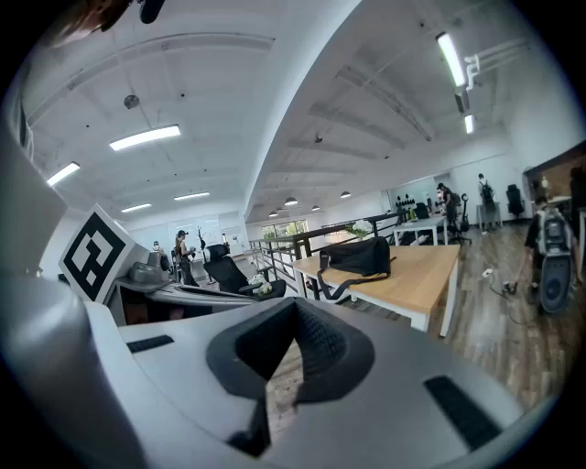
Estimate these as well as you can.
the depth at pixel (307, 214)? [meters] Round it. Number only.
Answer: 6.4
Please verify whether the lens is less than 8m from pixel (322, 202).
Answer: yes
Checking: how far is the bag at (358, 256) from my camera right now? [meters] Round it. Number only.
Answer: 0.7
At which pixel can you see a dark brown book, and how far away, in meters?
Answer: not in the image
